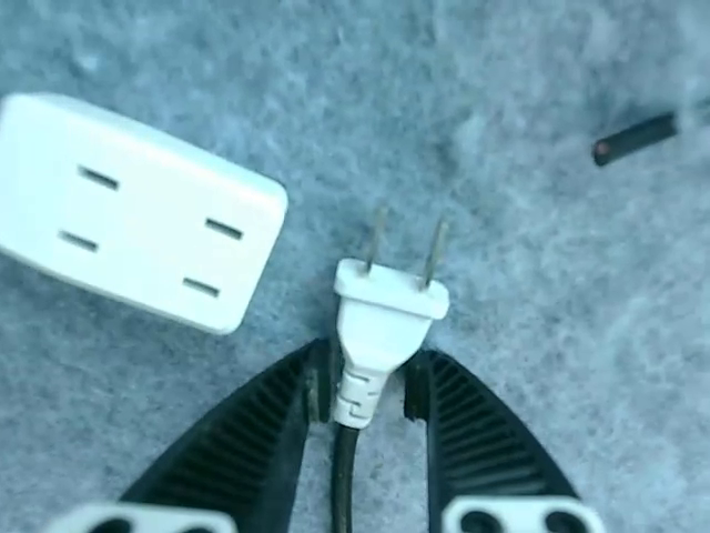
Estimate depth: the white two-prong plug located at x=383, y=317. (Unit: cm)
By my estimate, the white two-prong plug located at x=383, y=317 is 10.1 cm from the camera.
Let me know the depth of the spot at pixel x=175, y=354. (Unit: cm)
The camera is separated from the spot at pixel x=175, y=354 by 11.6 cm.
what is distance of the white outlet block located at x=134, y=212 to the camera
(Unit: cm)
By my estimate, the white outlet block located at x=134, y=212 is 8.8 cm from the camera.
Give me the range from the camera to the spot at pixel x=590, y=60. (Unit: cm)
The z-distance from the camera to the spot at pixel x=590, y=60 is 9.6 cm.
depth of the spot at pixel x=414, y=311
(Unit: cm)
The estimated depth of the spot at pixel x=414, y=311 from the camera is 10.0 cm.
Tell me how far into the scene the spot at pixel x=621, y=436 sits, measured from the camera. (Unit: cm)
From the lens, the spot at pixel x=621, y=436 is about 12.7 cm away.
